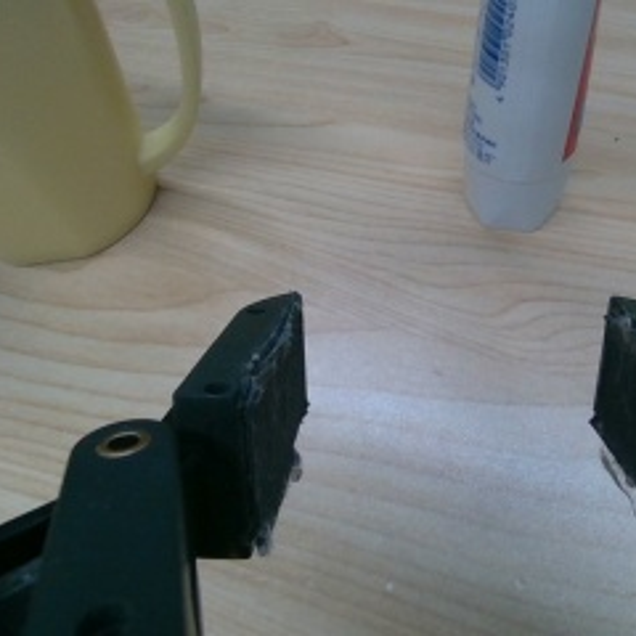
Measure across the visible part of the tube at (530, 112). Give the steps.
Real span ~ 3.5 cm
Edges: (466, 103), (582, 120)
Apparent span = sqrt((582 - 466)**2 + (120 - 103)**2) = 117 px
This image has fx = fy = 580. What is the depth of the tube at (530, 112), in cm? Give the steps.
Distance from the camera = focal length * real span / apparent span = 580 * 3.5 / 117 = 17.4 cm
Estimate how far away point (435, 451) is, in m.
0.165
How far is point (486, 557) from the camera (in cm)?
14.9
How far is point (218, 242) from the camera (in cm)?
21.5
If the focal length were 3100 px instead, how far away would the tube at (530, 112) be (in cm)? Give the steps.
Distance from the camera = focal length * real span / apparent span = 3100 * 3.5 / 117 = 92.7 cm
